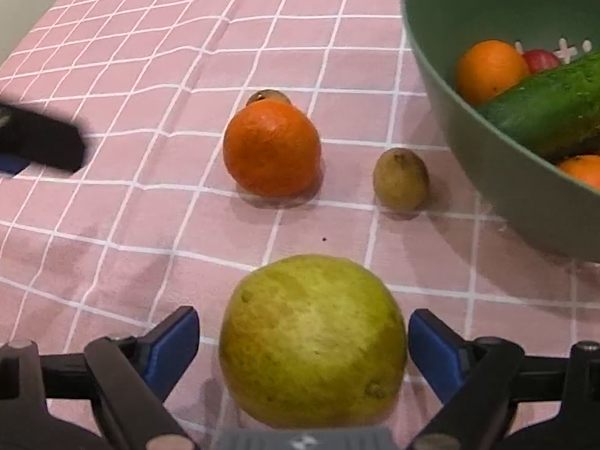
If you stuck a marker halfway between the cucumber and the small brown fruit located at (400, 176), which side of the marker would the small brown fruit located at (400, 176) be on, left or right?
left
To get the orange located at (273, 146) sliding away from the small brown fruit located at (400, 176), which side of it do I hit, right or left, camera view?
right
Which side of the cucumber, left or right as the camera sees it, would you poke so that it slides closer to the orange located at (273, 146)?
right
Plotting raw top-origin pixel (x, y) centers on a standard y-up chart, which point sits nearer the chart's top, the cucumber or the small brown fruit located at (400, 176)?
the small brown fruit
